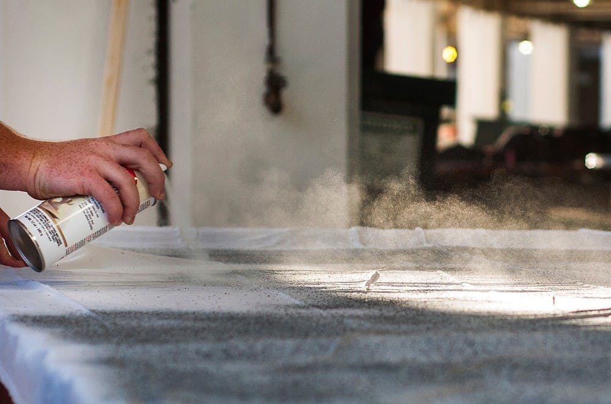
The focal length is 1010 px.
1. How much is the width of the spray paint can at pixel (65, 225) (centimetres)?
6.2 cm.
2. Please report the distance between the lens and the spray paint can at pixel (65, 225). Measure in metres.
1.108 m.
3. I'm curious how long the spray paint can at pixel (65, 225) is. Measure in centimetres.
18.5 cm.
